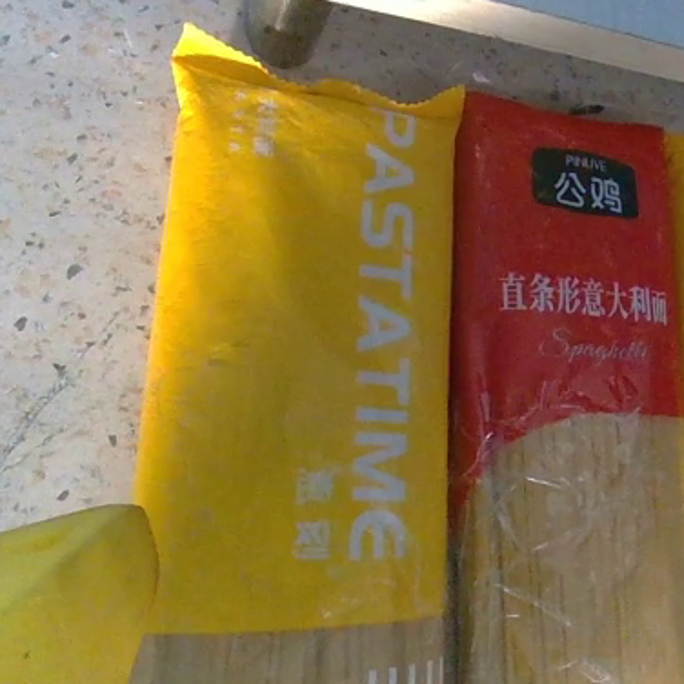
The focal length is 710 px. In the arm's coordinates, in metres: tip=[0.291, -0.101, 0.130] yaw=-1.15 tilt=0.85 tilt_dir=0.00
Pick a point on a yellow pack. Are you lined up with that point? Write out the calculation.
Yellow pack: pixel (291, 475)
Going straight down, the gripper lands at: (300, 522)
Gap right in the image ≈ -0.003 m
Gap up in the image ≈ 0.011 m
Image right, in the arm's axes = (cos(yaw), sin(yaw)) = (cos(-1.15), sin(-1.15)) = (0.408, -0.913)
Image up, in the arm's axes = (-sin(yaw), cos(yaw)) = (0.913, 0.408)
Move = gap right * image right + gap up * image up = -0.003 * (0.408, -0.913) + 0.011 * (0.913, 0.408) = (0.009, 0.007) m
Goal = tip + move = (0.291, -0.101) + (0.009, 0.007) = (0.300, -0.094) m
Length of the move = sqrt(0.009^2 + 0.007^2) = 0.011 m
Lined up (within 0.02 m)? 0.011 < 0.02, so yes
